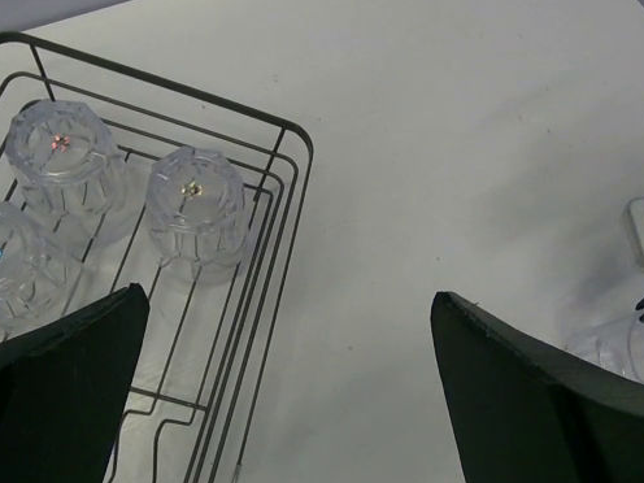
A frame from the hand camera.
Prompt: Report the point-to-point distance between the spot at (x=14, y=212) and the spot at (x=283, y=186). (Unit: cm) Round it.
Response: 23 centimetres

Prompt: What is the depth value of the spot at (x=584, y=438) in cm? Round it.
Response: 7 centimetres

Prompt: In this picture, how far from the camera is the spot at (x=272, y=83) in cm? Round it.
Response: 52 centimetres

